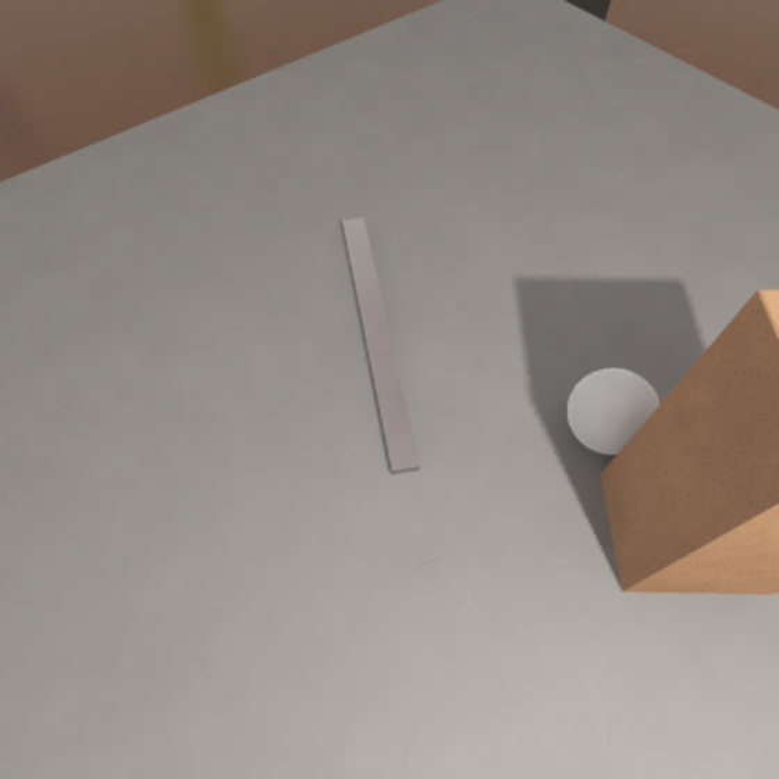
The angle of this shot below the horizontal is 59 degrees.
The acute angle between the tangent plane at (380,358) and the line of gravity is 90 degrees.
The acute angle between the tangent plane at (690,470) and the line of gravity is 0 degrees.
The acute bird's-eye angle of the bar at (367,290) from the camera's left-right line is 80 degrees.
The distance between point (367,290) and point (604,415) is 20.6 centimeters.
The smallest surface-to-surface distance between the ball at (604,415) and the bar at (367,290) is 10.2 centimeters.
